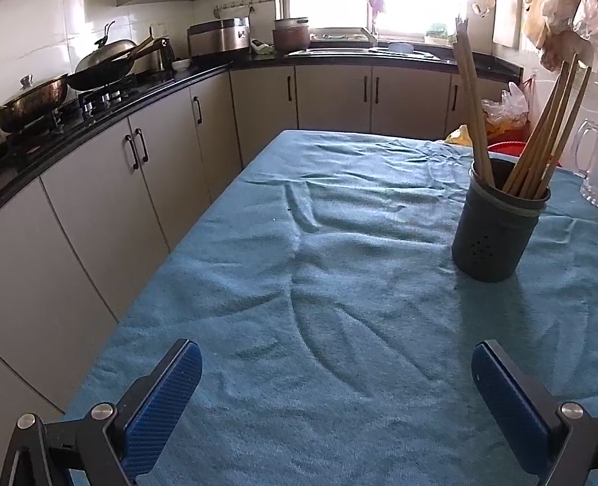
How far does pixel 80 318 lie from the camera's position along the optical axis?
0.80 meters

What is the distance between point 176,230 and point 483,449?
1325 millimetres

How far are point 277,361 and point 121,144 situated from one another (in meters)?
0.97

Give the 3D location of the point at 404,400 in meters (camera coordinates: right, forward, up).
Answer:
(0.072, 0.197, -0.111)

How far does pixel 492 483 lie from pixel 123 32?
2.03 metres

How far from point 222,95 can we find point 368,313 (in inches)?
59.30

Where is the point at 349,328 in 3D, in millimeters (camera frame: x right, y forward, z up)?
(40, 251, -70)

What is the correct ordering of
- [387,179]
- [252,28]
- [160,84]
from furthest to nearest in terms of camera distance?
[252,28] → [160,84] → [387,179]

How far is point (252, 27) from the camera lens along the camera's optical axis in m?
1.74

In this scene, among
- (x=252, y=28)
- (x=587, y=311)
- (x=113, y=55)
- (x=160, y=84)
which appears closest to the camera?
(x=587, y=311)

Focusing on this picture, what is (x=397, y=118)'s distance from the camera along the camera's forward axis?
139.3 centimetres

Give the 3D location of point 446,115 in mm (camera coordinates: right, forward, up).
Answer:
(677, 1298, 610)

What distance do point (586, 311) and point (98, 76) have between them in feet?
4.92

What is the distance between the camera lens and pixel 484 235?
9.90 inches

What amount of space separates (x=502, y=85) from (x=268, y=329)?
148.7 cm

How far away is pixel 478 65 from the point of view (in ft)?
3.89

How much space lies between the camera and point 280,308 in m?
0.27

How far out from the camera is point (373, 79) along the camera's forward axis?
130.9 cm

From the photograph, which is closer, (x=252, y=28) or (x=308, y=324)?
(x=308, y=324)

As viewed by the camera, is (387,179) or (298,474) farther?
(387,179)

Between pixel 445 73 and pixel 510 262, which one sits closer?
pixel 510 262

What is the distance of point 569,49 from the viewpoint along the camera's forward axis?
0.59 meters

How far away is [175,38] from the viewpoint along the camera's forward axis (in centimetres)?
165.3
